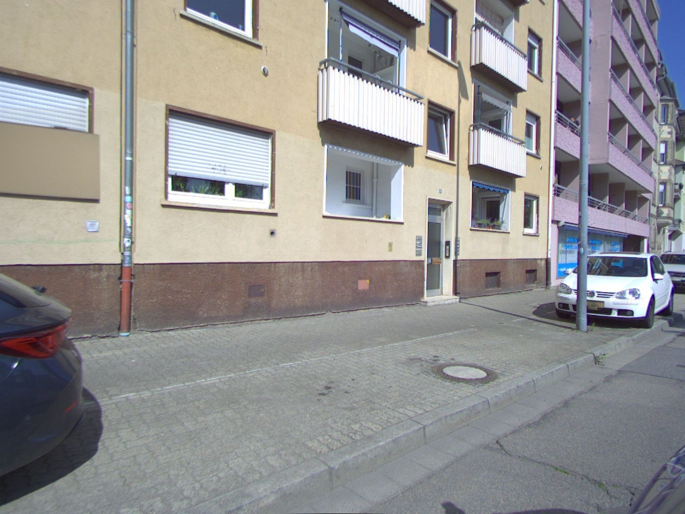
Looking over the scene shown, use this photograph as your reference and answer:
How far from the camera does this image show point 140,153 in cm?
601

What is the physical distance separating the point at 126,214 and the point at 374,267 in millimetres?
5298

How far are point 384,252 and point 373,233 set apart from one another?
556 millimetres

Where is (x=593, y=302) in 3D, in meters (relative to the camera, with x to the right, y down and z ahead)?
(5.04, 0.87, 8.59)

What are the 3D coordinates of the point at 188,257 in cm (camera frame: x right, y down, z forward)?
(-239, 1, 657)

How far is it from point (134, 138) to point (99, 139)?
0.45m

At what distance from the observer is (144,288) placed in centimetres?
609

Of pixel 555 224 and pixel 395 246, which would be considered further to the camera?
pixel 555 224

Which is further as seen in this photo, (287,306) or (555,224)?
(555,224)

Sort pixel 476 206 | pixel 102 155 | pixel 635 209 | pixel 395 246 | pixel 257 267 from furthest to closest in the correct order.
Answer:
pixel 635 209 → pixel 476 206 → pixel 395 246 → pixel 257 267 → pixel 102 155

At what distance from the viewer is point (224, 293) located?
6.99 metres

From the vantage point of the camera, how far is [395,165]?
1027cm

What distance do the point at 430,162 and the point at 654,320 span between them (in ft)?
20.0

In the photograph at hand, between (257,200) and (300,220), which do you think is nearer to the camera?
(257,200)

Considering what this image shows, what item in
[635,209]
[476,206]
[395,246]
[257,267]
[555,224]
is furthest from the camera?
[635,209]

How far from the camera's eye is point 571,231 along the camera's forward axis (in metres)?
19.1

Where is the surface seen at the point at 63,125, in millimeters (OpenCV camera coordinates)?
(-3621, -1638, 5455)

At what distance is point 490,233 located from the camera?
1315cm

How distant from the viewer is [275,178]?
25.0ft

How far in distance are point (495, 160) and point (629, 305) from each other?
563cm

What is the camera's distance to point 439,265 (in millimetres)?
11859

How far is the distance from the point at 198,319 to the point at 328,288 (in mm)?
2758

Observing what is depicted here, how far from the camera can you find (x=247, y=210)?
7.24 metres
